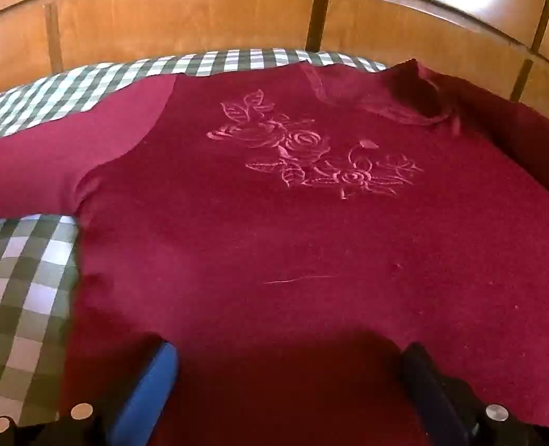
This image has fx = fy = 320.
Query: Which one is closer to the lens, point (121, 294) or point (218, 437), in this image?
Result: Point (218, 437)
Query: Which one is closer to the lens, point (38, 270) or point (311, 92), in this image?
Result: Point (38, 270)
Query: Which one is closer to the lens, point (165, 330) or point (417, 85), in this image?
Result: Point (165, 330)
Query: How far does point (450, 315) lie from the point of view of this shot?
Result: Approximately 11.3 centimeters
Query: Please compute the straight-line distance between point (311, 92) and point (218, 437).
Result: Approximately 24.9 centimeters
